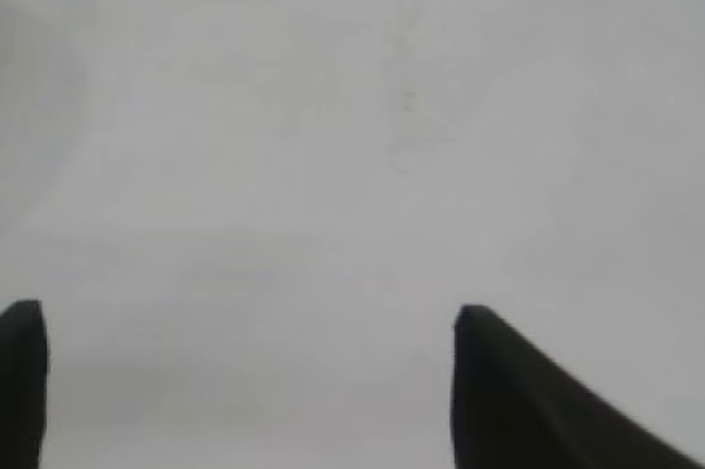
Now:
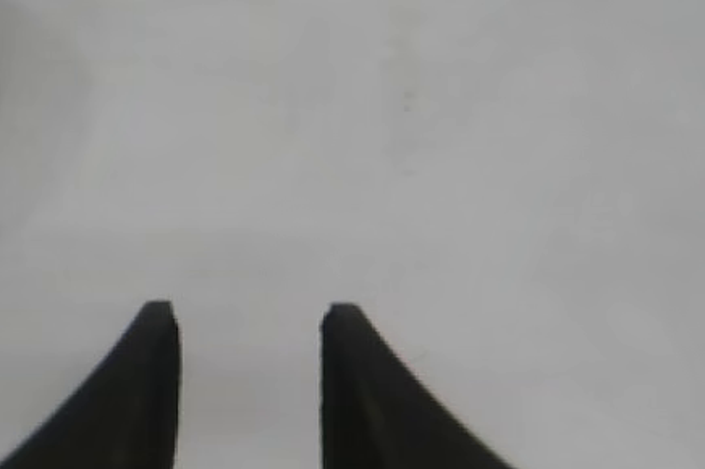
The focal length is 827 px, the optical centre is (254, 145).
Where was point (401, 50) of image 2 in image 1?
[399, 49]
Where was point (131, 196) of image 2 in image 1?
[127, 195]
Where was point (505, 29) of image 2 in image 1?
[503, 28]
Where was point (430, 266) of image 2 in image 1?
[429, 265]
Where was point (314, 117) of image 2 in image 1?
[311, 116]
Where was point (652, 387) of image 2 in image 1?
[653, 386]
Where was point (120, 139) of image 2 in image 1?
[116, 139]
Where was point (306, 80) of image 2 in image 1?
[303, 79]
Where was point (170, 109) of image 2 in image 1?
[167, 108]
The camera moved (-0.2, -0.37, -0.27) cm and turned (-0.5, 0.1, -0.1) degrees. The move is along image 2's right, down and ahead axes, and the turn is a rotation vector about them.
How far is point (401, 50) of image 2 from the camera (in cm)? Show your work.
In image 1: (399, 49)
Lens distortion: small
Corrected for the turn = (399, 49) rotated by (0.5, -0.1, 0.1) degrees = (398, 42)
Shift in y = 42 - 50 = -8 px, too small to triangulate
Depth: about 44.5 cm
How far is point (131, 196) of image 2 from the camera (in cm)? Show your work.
In image 1: (127, 195)
Lens distortion: small
Corrected for the turn = (127, 195) rotated by (0.5, -0.1, 0.1) degrees = (126, 188)
Shift in y = 188 - 196 = -8 px, too small to triangulate
Depth: about 38.4 cm
